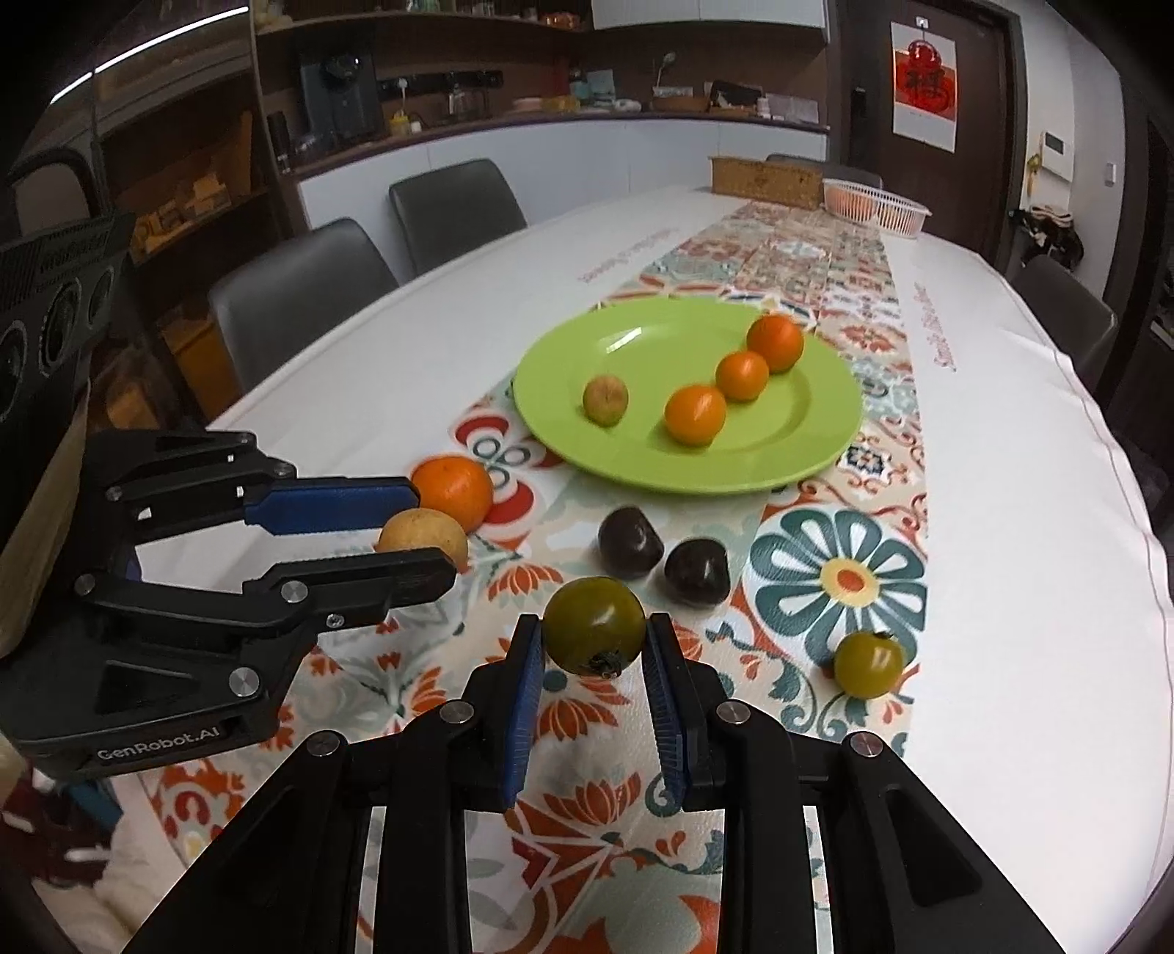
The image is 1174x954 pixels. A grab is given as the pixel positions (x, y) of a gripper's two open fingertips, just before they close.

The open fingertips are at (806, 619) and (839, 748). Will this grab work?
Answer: No

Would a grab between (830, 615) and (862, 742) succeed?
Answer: Yes

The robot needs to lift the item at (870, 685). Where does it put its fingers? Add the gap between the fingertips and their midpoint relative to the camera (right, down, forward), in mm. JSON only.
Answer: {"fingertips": [[821, 627], [897, 718]], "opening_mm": 51, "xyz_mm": [104, 66, 147]}

